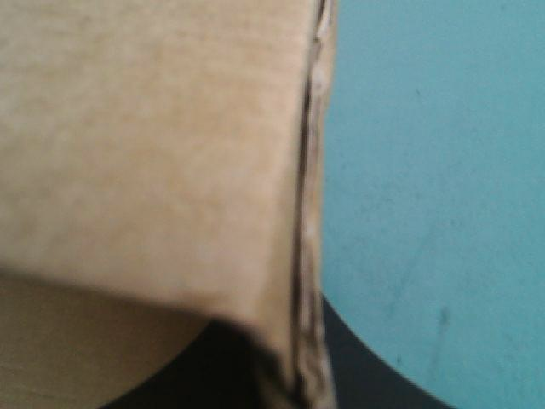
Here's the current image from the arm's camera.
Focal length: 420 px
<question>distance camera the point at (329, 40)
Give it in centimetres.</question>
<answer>It's about 27.9cm away.</answer>
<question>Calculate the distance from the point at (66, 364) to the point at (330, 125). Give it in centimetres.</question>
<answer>Somewhere around 19.5cm.</answer>
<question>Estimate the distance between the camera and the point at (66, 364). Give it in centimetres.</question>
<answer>Maybe 20.3cm.</answer>
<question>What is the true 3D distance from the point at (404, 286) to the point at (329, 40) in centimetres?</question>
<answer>They're about 16.4cm apart.</answer>
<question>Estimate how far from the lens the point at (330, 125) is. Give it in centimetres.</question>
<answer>Its depth is about 26.9cm.</answer>
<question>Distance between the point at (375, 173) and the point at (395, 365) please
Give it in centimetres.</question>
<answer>They're about 11.4cm apart.</answer>
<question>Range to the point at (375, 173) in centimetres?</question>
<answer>26.4cm, roughly.</answer>
